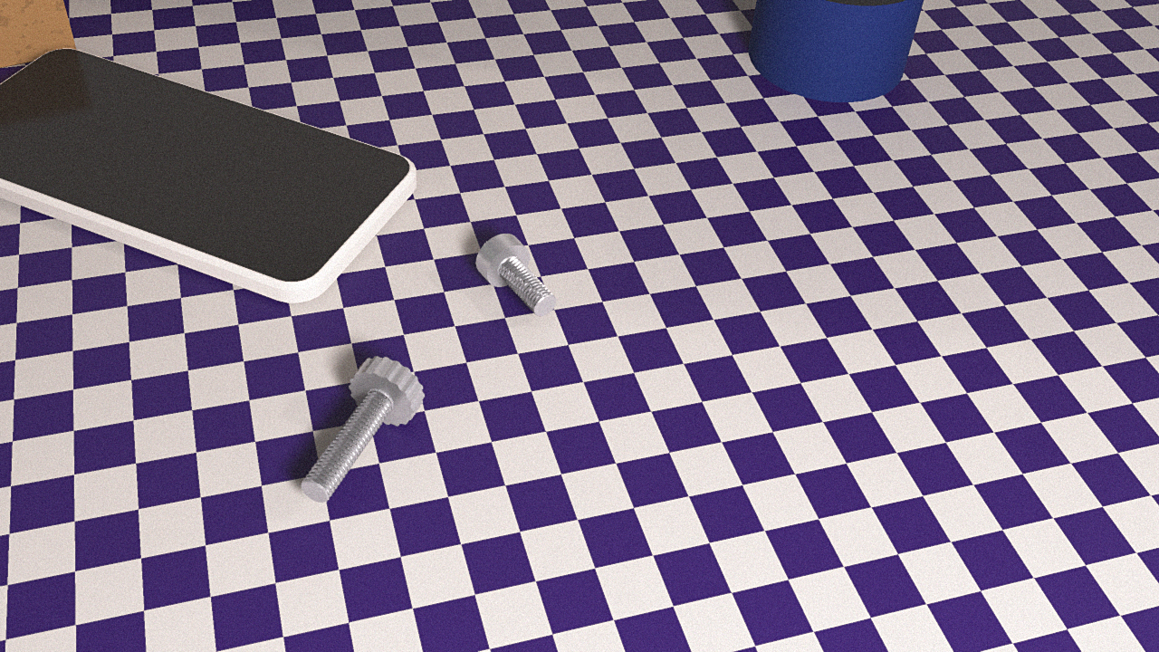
The camera sees the bolt near (513, 272) at a depth of 36.1 cm.
Relative to the camera, the phone near (193, 174) sits at a depth of 38.9 cm.
Pixel (99, 226) has a depth from the camera of 37.4 cm.
